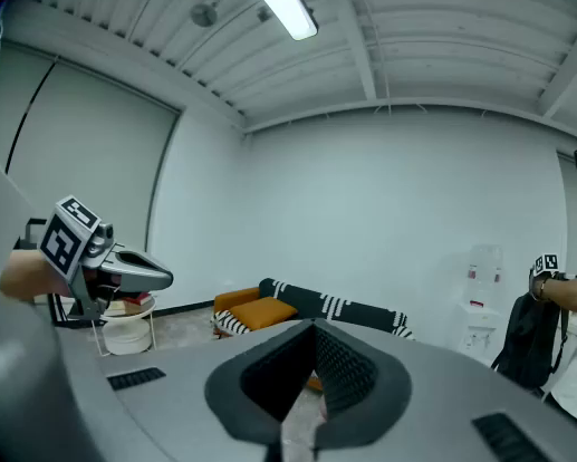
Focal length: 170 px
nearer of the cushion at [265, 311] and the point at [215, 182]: the cushion at [265, 311]
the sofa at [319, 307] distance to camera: 4.8 feet
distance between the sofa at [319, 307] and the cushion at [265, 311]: 1.7 feet
